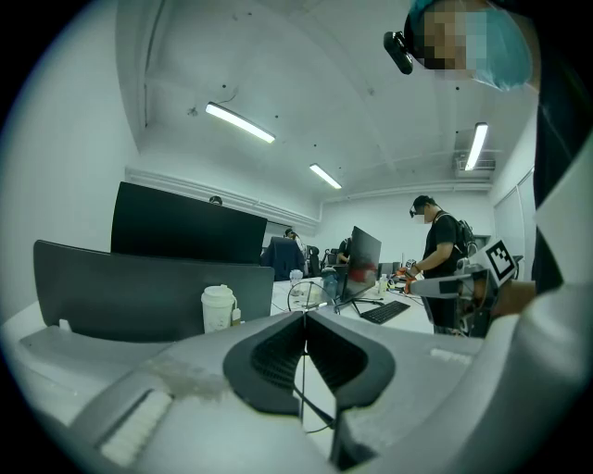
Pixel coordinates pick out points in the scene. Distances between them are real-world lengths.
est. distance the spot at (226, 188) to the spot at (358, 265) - 9.9ft
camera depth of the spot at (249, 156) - 9.8ft
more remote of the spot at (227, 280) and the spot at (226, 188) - the spot at (226, 188)
